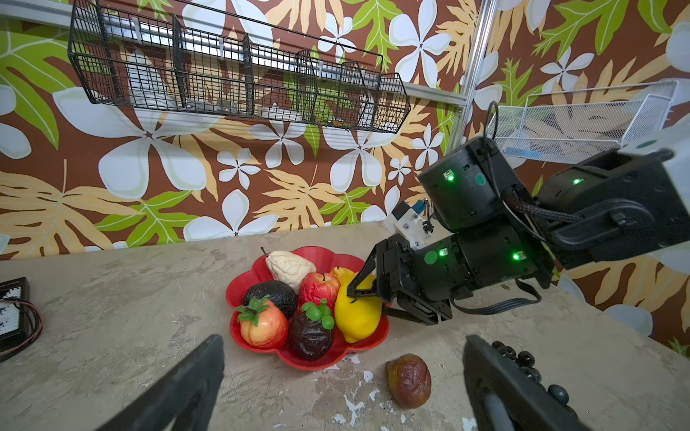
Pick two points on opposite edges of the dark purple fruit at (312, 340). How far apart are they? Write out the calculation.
Actual size ≈ 5.7 cm
Opposite edges: (288, 329), (329, 348)
Size in pixels = √((329 - 288)² + (348 - 329)²) = 45 px
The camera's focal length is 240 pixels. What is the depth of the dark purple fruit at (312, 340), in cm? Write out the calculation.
Depth = focal length × actual size / size in pixels = 240 × 5.7 / 45 = 30.4 cm
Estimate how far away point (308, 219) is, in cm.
73.1
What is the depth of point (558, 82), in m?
0.601
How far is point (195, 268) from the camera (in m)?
0.477
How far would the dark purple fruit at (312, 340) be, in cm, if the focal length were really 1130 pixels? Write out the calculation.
Depth = focal length × actual size / size in pixels = 1130 × 5.7 / 45 = 143.1 cm
